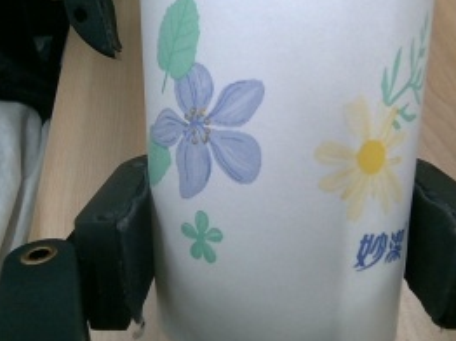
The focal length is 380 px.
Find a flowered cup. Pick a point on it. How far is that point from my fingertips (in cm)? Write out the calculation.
Where the fingertips would meet: at (271, 181), depth ≈ 11.2 cm
Flowered cup: at (286, 32), depth ≈ 5.8 cm
Ahead = object depth - fingertip depth = 5.8 - 11.2 = -5.4 cm
Right of the fingertips ≈ -0.2 cm
Down from the fingertips ≈ -2.6 cm
Straight-line distance = √(ahead² + right² + down²) = √((-5.4)² + (-0.2)² + (-2.6)²) = 6.0 cm
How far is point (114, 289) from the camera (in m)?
0.069
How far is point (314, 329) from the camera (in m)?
0.070
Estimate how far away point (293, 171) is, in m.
0.063
